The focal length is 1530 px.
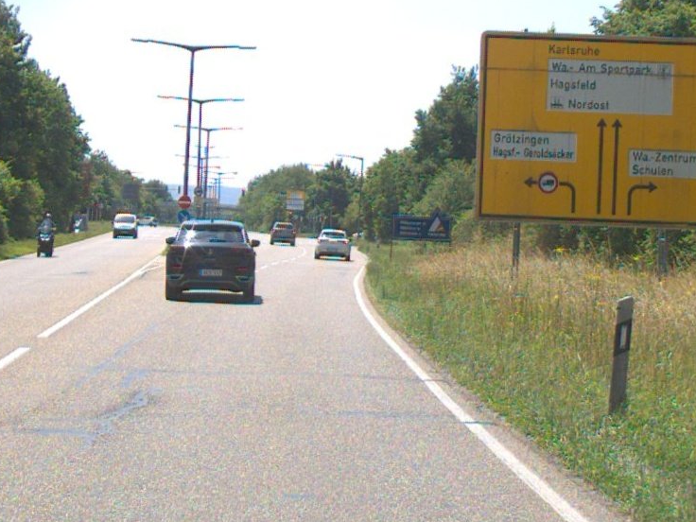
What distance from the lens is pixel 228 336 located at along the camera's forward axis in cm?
2069

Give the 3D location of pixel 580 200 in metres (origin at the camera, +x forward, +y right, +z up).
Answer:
(26.53, 4.00, 1.01)

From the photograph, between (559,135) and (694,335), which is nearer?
(694,335)

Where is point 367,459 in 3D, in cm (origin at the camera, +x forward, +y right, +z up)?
(1016, 13, -125)

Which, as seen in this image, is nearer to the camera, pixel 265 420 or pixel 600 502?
pixel 600 502

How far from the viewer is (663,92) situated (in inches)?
1045

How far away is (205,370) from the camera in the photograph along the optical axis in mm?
15895

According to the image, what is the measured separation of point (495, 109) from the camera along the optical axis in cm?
2654

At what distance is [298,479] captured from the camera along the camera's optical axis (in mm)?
9162

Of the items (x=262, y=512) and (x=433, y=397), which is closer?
(x=262, y=512)

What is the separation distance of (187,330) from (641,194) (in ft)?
29.9

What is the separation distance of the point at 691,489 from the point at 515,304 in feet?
43.7

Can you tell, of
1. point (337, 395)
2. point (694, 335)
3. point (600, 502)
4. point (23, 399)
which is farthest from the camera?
point (694, 335)

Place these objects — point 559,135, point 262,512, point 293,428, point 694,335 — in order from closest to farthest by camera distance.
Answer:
point 262,512 → point 293,428 → point 694,335 → point 559,135

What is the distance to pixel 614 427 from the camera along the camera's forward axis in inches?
431

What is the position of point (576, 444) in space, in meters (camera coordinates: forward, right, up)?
(10.48, 1.54, -1.19)

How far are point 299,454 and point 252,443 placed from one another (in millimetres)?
578

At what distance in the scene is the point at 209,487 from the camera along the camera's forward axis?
885 cm

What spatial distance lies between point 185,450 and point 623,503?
122 inches

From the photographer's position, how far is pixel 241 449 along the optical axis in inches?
410

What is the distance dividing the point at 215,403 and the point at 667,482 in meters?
5.06

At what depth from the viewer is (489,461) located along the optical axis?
10.2 m

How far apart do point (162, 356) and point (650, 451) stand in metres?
8.46
